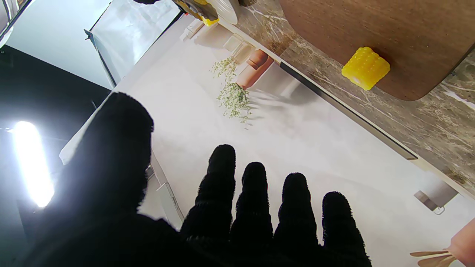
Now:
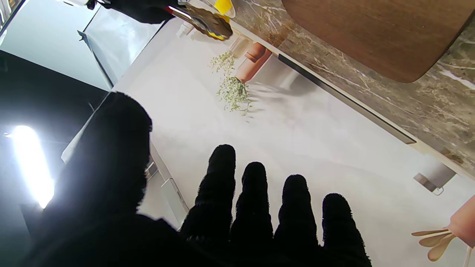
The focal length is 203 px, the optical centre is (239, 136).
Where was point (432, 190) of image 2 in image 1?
[432, 209]
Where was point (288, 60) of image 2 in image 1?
[290, 68]
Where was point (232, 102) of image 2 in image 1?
[232, 108]
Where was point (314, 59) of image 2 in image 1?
[316, 70]
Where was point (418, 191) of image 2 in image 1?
[419, 209]
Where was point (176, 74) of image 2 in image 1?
[178, 77]
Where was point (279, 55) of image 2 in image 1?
[281, 63]
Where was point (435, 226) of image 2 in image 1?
[434, 246]
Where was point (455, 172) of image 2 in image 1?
[457, 192]
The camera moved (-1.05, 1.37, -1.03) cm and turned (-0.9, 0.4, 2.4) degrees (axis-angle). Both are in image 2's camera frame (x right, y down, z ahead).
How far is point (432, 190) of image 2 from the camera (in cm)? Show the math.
Match in image 1: (432, 209)
Lens distortion: small
Corrected for the turn = (432, 209) rotated by (0.9, -0.4, -2.4) degrees = (431, 197)
Disparity in y = 197 − 190 = 7 px, too small to triangulate
Estimated depth ≈ 48.1 cm
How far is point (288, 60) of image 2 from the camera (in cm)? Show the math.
Match in image 1: (290, 68)
Lens distortion: small
Corrected for the turn = (290, 68) rotated by (0.9, -0.4, -2.4) degrees = (286, 62)
Disparity in x = 286 − 288 = -2 px, too small to triangulate
Estimated depth ≈ 66.2 cm
